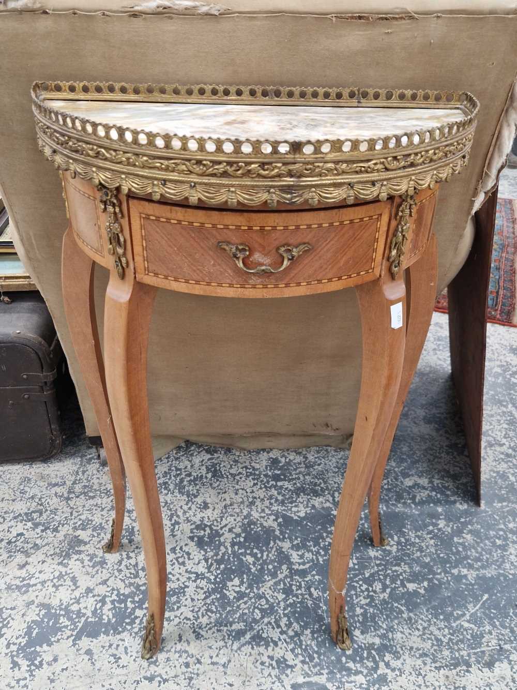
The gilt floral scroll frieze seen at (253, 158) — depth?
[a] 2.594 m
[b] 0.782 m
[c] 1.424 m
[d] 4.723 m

[b]

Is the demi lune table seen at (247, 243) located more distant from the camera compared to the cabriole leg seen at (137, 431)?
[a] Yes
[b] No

[b]

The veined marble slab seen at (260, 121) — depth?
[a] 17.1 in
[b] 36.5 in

[b]

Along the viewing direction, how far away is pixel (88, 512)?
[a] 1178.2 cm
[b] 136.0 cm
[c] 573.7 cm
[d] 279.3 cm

[b]

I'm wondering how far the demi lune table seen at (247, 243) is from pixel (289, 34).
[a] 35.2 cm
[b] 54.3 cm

[a]

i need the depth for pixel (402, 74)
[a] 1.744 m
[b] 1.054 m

[b]

